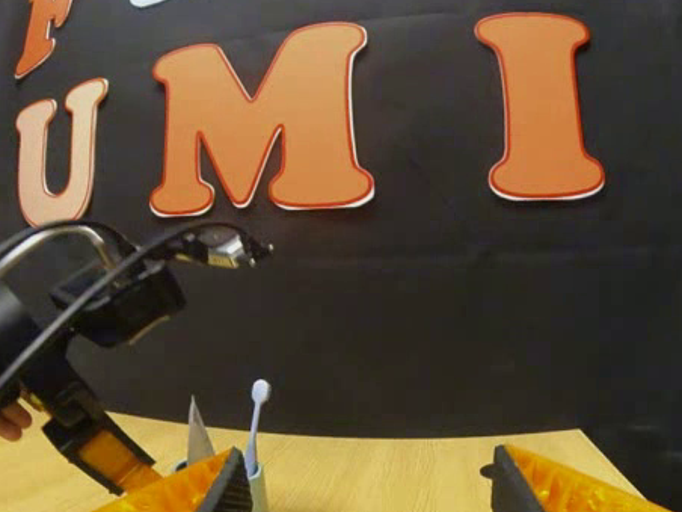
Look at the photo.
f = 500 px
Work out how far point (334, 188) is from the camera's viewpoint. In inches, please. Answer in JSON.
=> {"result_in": 25.7}
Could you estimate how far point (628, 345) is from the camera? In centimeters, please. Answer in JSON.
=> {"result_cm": 55.5}
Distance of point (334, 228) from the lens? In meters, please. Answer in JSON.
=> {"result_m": 0.661}
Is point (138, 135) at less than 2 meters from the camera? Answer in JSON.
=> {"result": true}
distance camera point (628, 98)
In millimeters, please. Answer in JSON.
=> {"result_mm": 529}
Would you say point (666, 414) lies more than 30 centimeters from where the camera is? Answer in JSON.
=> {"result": true}
